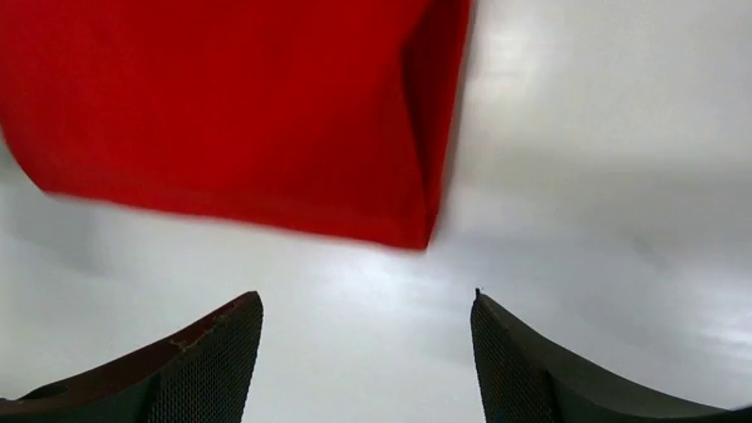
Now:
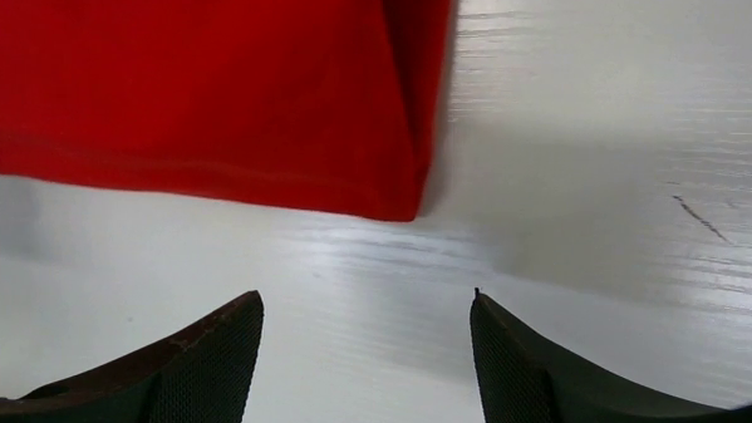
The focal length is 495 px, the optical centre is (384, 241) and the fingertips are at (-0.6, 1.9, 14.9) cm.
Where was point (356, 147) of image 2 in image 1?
[380, 193]
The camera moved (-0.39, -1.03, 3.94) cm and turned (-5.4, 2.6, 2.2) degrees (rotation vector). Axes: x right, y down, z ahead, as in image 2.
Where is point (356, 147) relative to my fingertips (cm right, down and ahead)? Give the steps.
In image 1: (380, 193)
Lens distortion: small
With the camera's turn undone = (380, 193) rotated by (5.4, -2.6, -2.2) degrees = (355, 146)
Parallax in x = 355 - 356 = -1 px, too small to triangulate
Depth by eye ≈ 15.1 cm
Right of the camera = (x - centre x) * depth / focal length = (356 - 384) * 15.1 / 495 = -0.9 cm
Down from the camera = (y - centre y) * depth / focal length = (147 - 241) * 15.1 / 495 = -2.9 cm
From the fingertips = (right, down, depth) - fingertips = (-0.9, -2.9, 15.1) - (-0.6, 1.9, 14.9) = (-0.3, -4.8, 0.2) cm
Between the fingers? no
